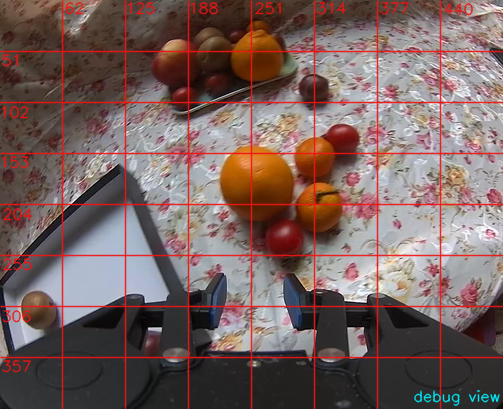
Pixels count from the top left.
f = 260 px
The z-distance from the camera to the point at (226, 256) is 251 mm.
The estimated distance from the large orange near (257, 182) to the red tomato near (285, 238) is 52 mm.
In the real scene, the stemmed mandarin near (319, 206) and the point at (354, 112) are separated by 145 mm, point to point.
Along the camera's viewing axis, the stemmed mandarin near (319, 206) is 219 mm out.
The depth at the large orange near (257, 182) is 209 mm.
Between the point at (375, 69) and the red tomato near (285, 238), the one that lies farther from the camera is the point at (375, 69).
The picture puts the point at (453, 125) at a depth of 249 mm.
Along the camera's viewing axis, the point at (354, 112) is 284 mm out.
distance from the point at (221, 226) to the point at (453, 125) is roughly 308 mm
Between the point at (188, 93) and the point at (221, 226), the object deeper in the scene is the point at (188, 93).
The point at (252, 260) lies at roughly 244 mm from the camera.
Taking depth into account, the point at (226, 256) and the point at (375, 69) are 316 mm apart.
